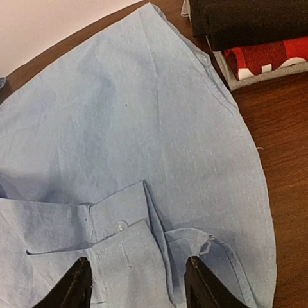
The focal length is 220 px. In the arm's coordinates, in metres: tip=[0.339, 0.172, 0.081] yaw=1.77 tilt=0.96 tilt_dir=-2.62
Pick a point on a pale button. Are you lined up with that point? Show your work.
Pale button: pixel (119, 224)
Going straight down, the gripper lands at: (172, 263)
Error right in the image ≈ -0.042 m
Error up in the image ≈ 0.033 m
Image right, in the arm's axes = (cos(yaw), sin(yaw)) = (cos(1.77), sin(1.77)) = (-0.198, 0.980)
Image up, in the arm's axes = (-sin(yaw), cos(yaw)) = (-0.980, -0.198)
Move = error right × image right + error up × image up = -0.042 × (-0.198, 0.980) + 0.033 × (-0.980, -0.198) = (-0.024, -0.048) m
Target = tip + move = (0.339, 0.172) + (-0.024, -0.048) = (0.315, 0.124) m
Distance to move = √((-0.024)² + (-0.048)²) = 0.054 m
Lined up (within 0.02 m)? 0.054 ≥ 0.02, so no
